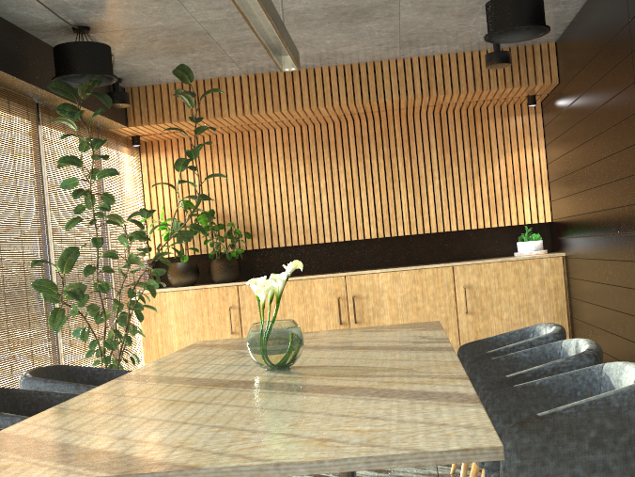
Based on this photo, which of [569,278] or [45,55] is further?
[569,278]

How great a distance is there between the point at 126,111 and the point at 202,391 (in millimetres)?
6039

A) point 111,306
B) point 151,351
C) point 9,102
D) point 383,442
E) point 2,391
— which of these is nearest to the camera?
point 383,442

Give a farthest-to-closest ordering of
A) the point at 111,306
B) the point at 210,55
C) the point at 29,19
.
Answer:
the point at 111,306
the point at 210,55
the point at 29,19

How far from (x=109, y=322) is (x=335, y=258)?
2.90 metres

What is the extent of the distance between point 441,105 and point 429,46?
1.31 m

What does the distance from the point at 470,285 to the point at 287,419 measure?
6.65m

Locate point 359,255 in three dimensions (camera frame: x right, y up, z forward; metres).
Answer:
(0.51, -0.21, 10.22)

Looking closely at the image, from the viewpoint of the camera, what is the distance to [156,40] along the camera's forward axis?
7425 millimetres

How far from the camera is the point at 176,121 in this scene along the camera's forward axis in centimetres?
910

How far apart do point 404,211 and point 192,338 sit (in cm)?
291

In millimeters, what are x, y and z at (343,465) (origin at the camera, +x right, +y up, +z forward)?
(70, -616, 2252)

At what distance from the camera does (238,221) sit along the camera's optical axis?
1038cm

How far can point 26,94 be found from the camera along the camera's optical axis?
7.18 metres

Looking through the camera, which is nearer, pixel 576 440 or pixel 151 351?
pixel 576 440

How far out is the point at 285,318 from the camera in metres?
9.49

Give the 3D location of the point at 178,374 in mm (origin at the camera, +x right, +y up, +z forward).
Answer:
(-728, -717, 4399)

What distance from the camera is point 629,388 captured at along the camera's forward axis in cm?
294

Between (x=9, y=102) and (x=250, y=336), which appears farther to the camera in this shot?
(x=9, y=102)

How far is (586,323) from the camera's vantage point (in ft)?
27.5

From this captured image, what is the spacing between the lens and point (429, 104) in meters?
9.35

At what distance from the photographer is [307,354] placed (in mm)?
4778

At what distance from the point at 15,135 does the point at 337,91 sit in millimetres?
3395
